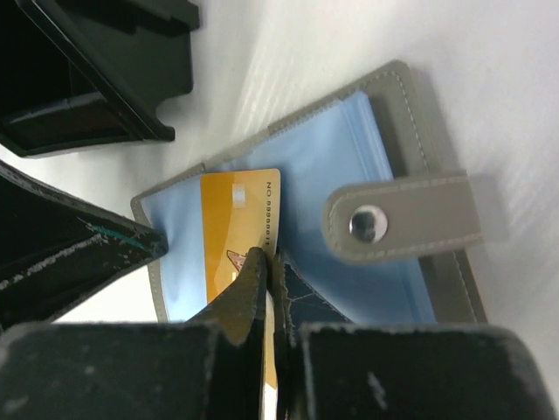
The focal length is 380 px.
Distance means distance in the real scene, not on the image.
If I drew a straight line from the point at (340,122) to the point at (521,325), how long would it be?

0.091 m

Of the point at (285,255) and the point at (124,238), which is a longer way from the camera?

the point at (124,238)

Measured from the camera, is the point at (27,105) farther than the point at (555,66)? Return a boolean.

true

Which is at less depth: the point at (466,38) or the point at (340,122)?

the point at (466,38)

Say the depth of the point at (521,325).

0.121 m

